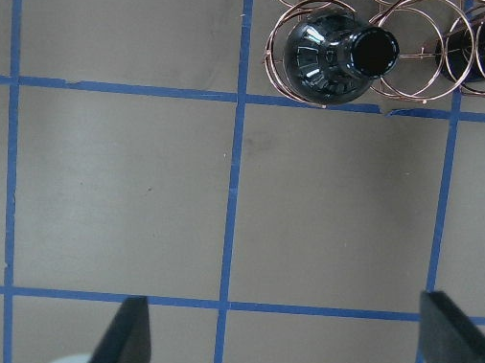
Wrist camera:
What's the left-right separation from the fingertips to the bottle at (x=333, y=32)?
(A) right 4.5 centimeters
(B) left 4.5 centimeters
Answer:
A
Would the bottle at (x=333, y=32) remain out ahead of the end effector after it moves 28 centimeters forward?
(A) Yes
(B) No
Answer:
B
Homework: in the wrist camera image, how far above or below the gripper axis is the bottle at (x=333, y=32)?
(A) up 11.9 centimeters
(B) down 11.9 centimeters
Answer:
A
